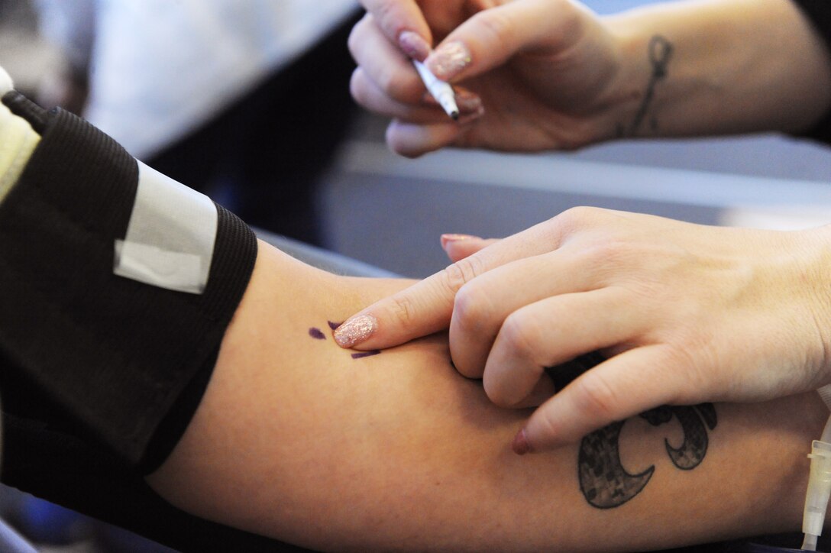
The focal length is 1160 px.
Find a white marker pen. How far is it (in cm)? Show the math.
Location: (439, 90)
Edges: (414, 59), (458, 118)
Apparent size = √((458 − 414)² + (118 − 59)²) = 74 px
Real size ≈ 2.7 cm
Depth = focal length × real size ÷ apparent size = 1160 × 2.7 ÷ 74 = 42.3 cm
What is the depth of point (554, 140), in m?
0.54
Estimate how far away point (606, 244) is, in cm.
32.1
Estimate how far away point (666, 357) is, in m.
0.31
